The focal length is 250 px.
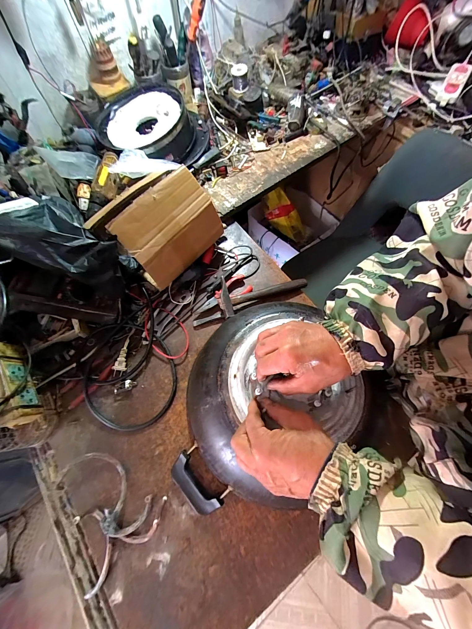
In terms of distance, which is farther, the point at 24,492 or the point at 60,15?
the point at 24,492

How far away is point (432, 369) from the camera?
0.33m

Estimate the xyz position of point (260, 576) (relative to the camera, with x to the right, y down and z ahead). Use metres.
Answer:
(0.036, 0.398, 0.377)

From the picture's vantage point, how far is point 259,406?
1.080 feet

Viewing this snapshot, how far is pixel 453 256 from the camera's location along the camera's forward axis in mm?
274

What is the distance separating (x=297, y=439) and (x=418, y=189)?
3.447 ft

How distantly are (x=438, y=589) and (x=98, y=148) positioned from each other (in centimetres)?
106.7

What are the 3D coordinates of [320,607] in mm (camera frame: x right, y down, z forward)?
(305, 1062, 901)

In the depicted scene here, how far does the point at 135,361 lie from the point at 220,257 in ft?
1.03

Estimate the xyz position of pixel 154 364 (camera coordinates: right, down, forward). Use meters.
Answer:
(-0.170, 0.105, 0.518)

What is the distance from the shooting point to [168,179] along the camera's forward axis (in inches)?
18.62

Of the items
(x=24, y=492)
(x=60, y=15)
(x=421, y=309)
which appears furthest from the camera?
(x=24, y=492)

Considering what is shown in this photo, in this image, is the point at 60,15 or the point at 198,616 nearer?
the point at 198,616

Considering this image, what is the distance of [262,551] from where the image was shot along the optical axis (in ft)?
1.28

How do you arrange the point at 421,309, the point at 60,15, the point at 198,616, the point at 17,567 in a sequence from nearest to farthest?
1. the point at 421,309
2. the point at 198,616
3. the point at 60,15
4. the point at 17,567

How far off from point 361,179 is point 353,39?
44.1 centimetres

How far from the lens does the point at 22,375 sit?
1.318ft

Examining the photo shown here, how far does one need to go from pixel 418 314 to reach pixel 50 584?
153.2cm

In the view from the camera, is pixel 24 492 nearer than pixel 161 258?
No

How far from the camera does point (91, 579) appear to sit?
15.33 inches

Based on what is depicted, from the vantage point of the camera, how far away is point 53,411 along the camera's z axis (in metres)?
0.46

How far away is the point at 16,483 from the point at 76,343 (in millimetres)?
624

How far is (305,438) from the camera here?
267 millimetres
